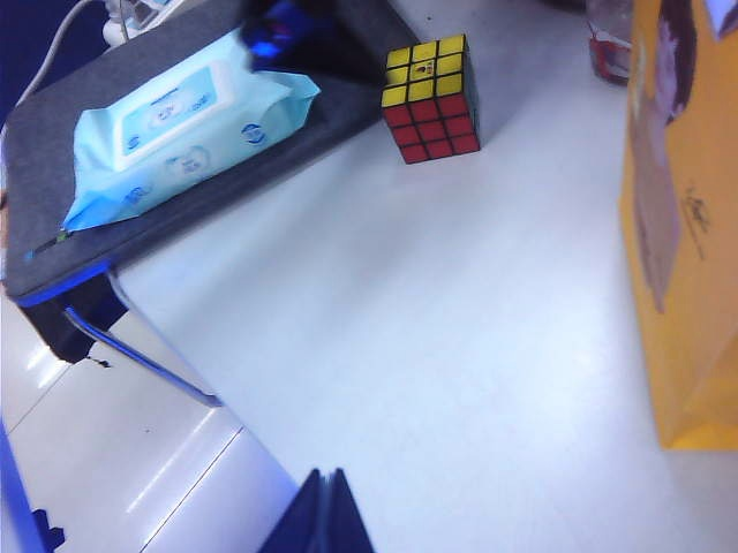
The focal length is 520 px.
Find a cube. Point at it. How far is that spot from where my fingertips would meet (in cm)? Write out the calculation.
Where the fingertips would meet: at (326, 478), depth: about 9.6 cm
Cube: at (430, 98), depth: about 34.9 cm
Ahead = object depth - fingertip depth = 34.9 - 9.6 = 25.3 cm
Right of the fingertips: about 4.6 cm
Down from the fingertips: about -15.5 cm
Total distance = sqrt(ahead^2 + right^2 + down^2) = sqrt(25.3^2 + 4.6^2 + (-15.5)^2) = 30.0 cm
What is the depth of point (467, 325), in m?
0.325
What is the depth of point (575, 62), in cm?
39.5
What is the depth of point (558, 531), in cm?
25.7
